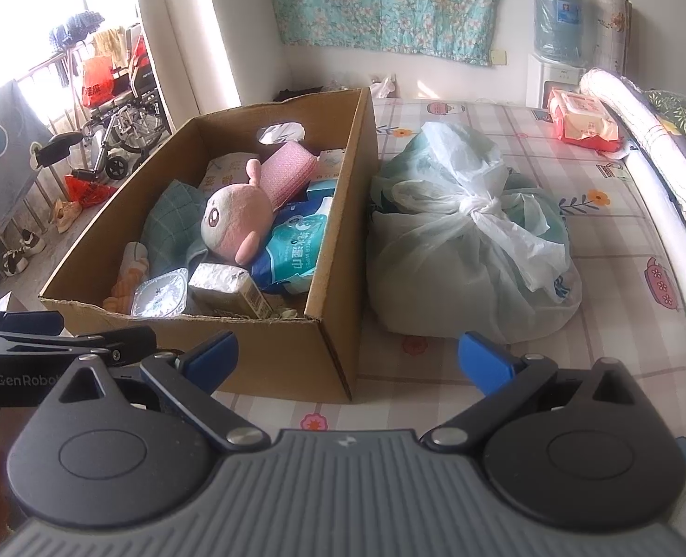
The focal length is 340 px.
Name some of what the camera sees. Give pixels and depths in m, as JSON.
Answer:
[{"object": "knotted plastic bag", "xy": [473, 230], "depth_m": 0.259}, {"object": "patterned bed sheet", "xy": [621, 248], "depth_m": 0.312}]

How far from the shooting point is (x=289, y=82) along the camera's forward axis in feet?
6.294

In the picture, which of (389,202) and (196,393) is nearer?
(196,393)

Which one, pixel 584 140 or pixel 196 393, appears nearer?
pixel 196 393

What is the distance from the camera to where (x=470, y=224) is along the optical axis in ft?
0.849

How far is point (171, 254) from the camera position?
36.4 centimetres

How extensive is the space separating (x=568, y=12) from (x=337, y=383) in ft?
5.989

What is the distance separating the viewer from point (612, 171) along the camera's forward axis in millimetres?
408

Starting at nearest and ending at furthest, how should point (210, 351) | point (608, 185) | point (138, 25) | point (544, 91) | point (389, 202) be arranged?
point (210, 351) → point (389, 202) → point (608, 185) → point (544, 91) → point (138, 25)

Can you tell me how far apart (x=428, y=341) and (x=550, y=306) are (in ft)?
0.369

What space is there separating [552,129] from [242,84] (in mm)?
1510

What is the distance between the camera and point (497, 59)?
1507 millimetres

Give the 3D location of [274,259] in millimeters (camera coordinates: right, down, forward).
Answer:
(-65, -17, 326)

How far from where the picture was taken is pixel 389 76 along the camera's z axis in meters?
1.776

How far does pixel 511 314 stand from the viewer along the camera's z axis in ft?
0.858

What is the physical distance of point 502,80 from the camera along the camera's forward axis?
5.207 feet

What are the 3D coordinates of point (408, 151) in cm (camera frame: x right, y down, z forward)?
(7.2, -13.9, 36.0)

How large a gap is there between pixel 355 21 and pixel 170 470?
2.081 meters
